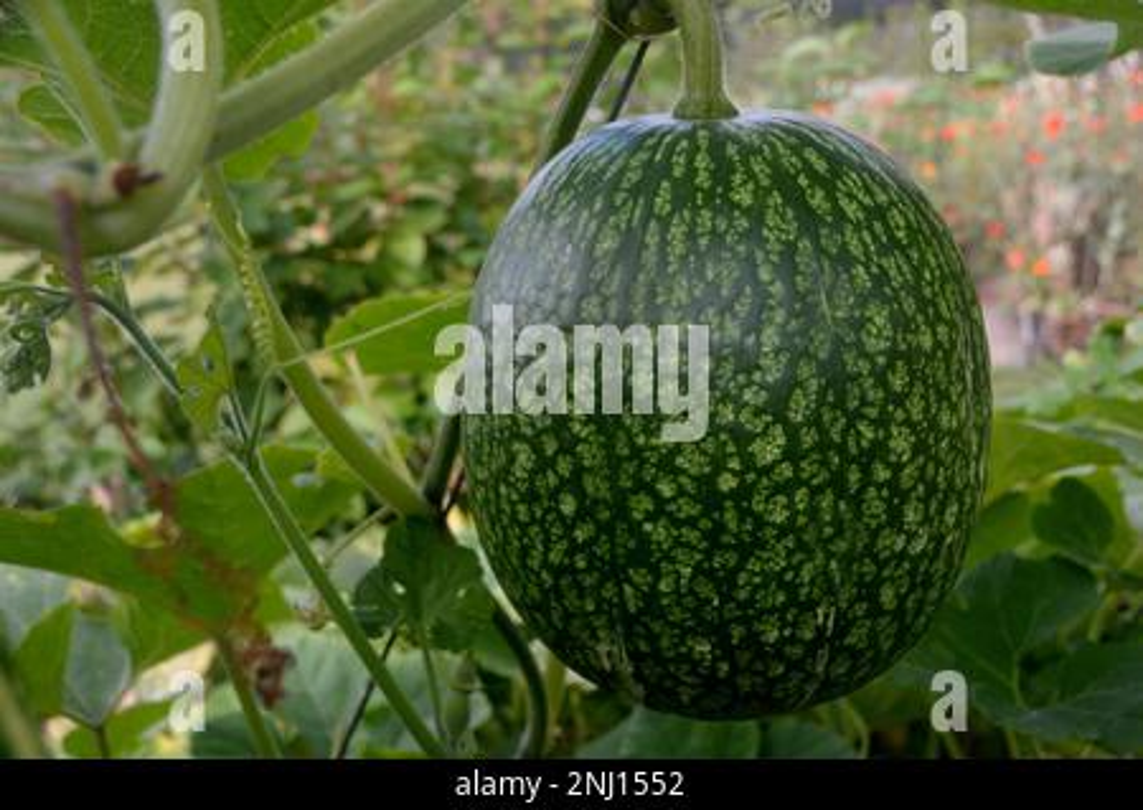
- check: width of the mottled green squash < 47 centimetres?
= yes
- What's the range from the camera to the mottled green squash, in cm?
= 92.1
